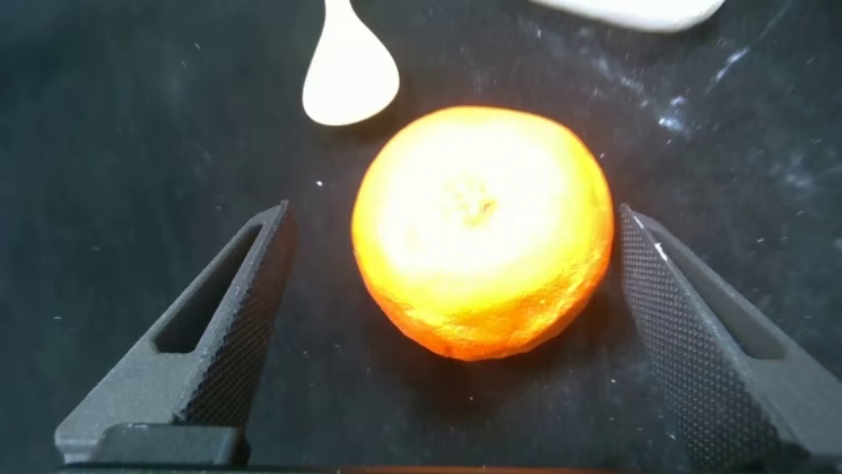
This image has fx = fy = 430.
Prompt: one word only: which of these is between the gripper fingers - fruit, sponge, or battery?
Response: Fruit

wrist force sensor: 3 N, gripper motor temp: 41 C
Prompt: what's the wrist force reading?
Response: 3 N

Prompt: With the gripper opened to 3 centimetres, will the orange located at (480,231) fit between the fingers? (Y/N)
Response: N

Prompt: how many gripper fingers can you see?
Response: There are two gripper fingers in view.

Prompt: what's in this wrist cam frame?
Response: An orange citrus fruit sits between two dark gripper fingers on a dark, scuffed surface, with a white spoon-shaped object and part of another white item behind it.

